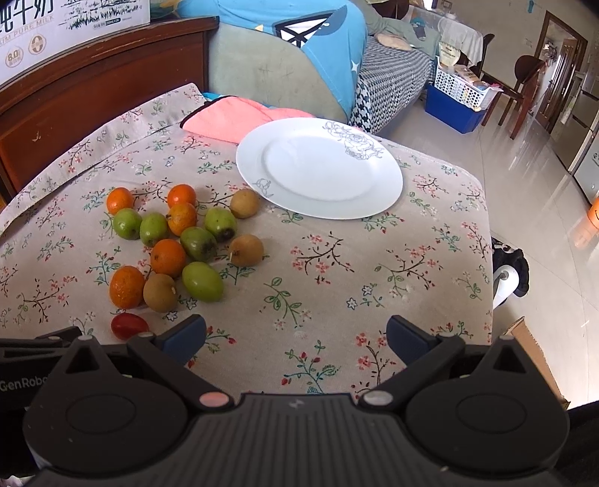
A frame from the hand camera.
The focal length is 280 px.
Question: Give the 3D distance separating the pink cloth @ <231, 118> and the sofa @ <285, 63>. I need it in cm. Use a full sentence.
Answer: As the crow flies, the pink cloth @ <231, 118> to the sofa @ <285, 63> is 17.0 centimetres.

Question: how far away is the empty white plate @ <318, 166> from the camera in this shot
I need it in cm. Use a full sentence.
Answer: In this image, the depth of the empty white plate @ <318, 166> is roughly 32.8 centimetres.

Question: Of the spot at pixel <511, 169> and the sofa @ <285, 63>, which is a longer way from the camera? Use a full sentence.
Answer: Looking at the spot at pixel <511, 169> and the sofa @ <285, 63>, the one further back is the spot at pixel <511, 169>.

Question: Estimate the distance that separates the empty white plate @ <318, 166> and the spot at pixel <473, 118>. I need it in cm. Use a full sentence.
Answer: The empty white plate @ <318, 166> and the spot at pixel <473, 118> are 160.8 centimetres apart.

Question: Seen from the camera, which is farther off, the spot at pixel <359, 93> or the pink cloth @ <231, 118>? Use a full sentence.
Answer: Of the spot at pixel <359, 93> and the pink cloth @ <231, 118>, the more remote from the camera is the spot at pixel <359, 93>.

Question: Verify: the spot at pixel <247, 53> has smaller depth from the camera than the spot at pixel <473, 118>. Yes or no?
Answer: yes

